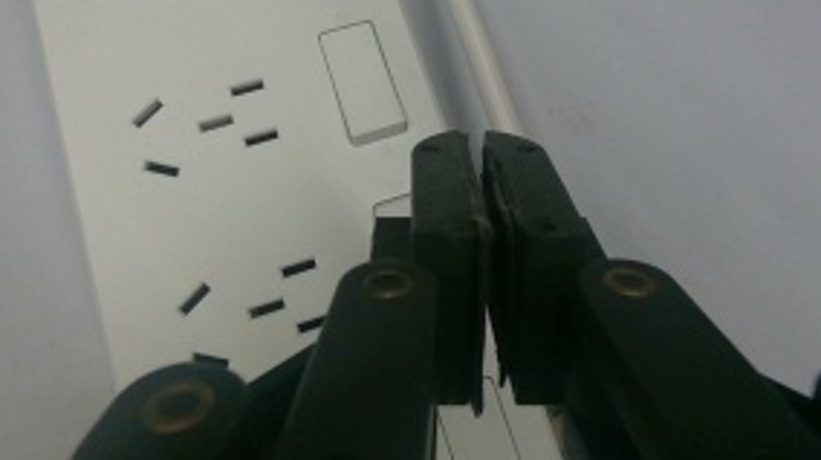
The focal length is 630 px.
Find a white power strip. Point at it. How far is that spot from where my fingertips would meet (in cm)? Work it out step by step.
Where the fingertips would meet: at (467, 183), depth ≈ 11.2 cm
White power strip: at (247, 102), depth ≈ 14.6 cm
Forward = object depth − fingertip depth = 14.6 − 11.2 = 3.4 cm
Right of the fingertips ≈ -4.8 cm
Down from the fingertips ≈ -1.7 cm
Total distance = √(forward² + right² + down²) = √(3.4² + (-4.8)² + (-1.7)²) = 6.1 cm
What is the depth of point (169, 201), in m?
0.14
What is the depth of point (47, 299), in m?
0.15
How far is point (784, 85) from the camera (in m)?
0.19
